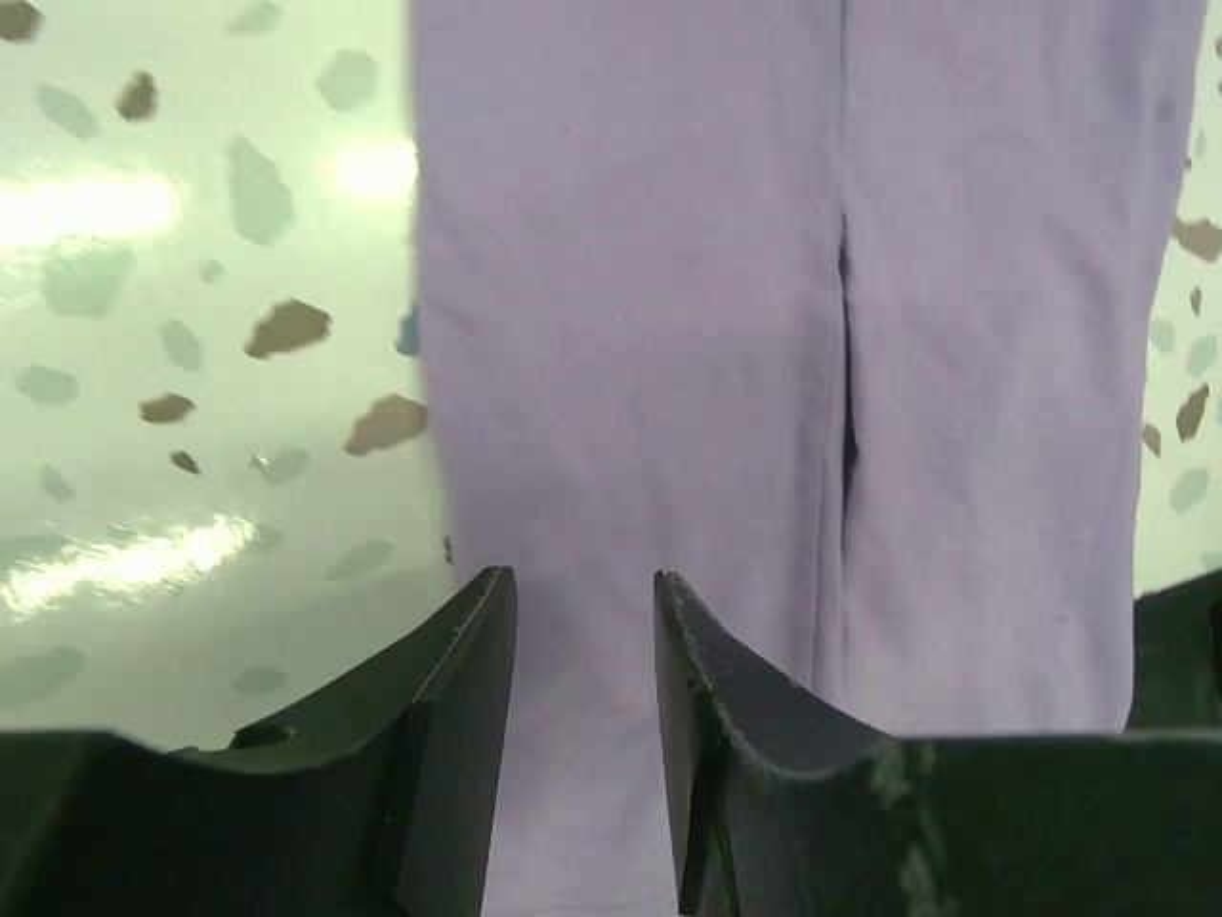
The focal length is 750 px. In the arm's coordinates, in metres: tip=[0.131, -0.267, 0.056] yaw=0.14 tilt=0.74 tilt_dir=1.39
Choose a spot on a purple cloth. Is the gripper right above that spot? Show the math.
Purple cloth: at (736, 239)
Spot straight below the gripper: (537, 531)
Offset right in the picture ≈ 0.054 m
Offset up in the picture ≈ 0.076 m
Picture right, in the arm's axes = (cos(yaw), sin(yaw)) = (cos(0.14), sin(0.14)) = (0.990, 0.140)
Picture up, in the arm's axes = (-sin(yaw), cos(yaw)) = (-0.140, 0.990)
Move = offset right × picture right + offset up × picture up = 0.054 × (0.990, 0.140) + 0.076 × (-0.140, 0.990) = (0.043, 0.083) m
New position = tip + move = (0.131, -0.267) + (0.043, 0.083) = (0.174, -0.184) m
Length of the move = √(0.043² + 0.083²) = 0.093 m
Lined up (within 0.02 m)? 0.093 ≥ 0.02, so no
